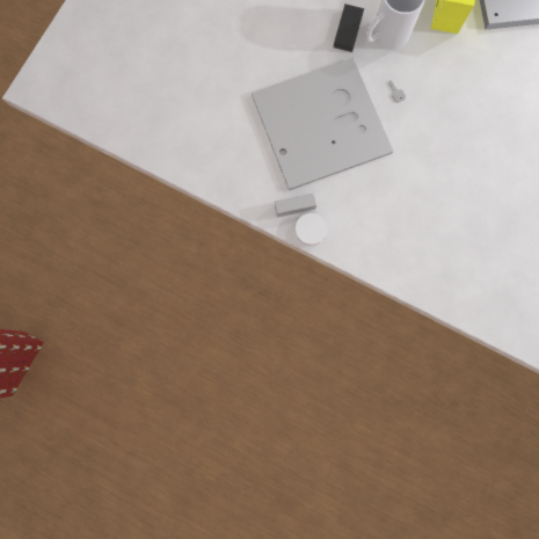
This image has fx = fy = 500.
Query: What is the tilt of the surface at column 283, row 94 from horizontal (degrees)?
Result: 0 deg.
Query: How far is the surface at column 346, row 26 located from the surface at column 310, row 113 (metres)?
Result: 0.193m.
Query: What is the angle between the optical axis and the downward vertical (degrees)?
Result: 10 deg.
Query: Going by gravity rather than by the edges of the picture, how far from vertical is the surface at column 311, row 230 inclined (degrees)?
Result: 90 deg.
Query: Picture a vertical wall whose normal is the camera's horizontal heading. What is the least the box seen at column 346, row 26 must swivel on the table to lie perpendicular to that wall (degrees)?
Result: 19 deg.
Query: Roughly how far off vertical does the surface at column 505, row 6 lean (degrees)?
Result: 90 deg.
